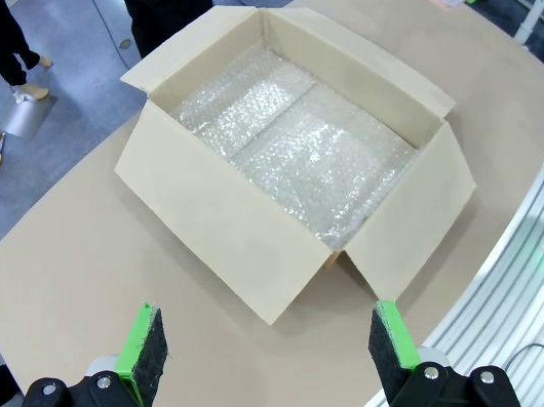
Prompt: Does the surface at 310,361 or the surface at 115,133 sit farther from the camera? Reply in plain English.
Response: From the camera's viewpoint, the farther of the surface at 310,361 and the surface at 115,133 is the surface at 115,133.

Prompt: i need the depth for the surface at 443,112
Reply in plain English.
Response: The depth of the surface at 443,112 is 0.506 meters.

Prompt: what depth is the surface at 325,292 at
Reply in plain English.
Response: From the viewpoint of this photo, the surface at 325,292 is 0.502 meters away.

